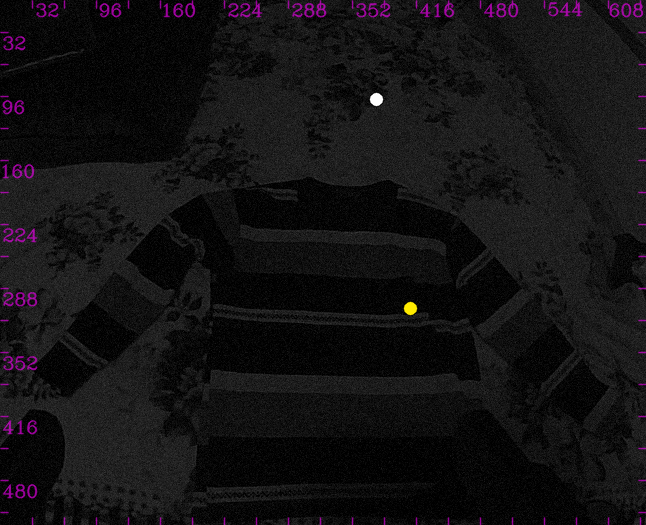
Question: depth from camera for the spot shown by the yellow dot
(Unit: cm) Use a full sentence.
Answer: Relative to the camera, the spot shown by the yellow dot sits at a depth of 77.7 centimeters.

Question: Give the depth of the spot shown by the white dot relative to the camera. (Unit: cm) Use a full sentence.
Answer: The range from the camera to the spot shown by the white dot is 105.9 centimeters.

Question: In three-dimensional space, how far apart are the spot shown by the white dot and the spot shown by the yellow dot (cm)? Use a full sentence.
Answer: As the crow flies, the spot shown by the white dot to the spot shown by the yellow dot is 53.6 centimeters.

